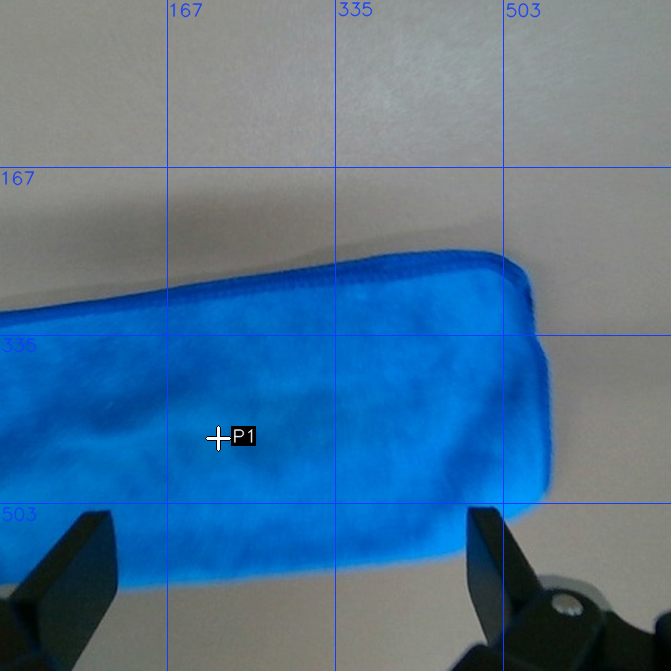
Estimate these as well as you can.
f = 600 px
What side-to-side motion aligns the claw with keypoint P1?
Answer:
4.1 cm left
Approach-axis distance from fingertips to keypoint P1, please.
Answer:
11.6 cm
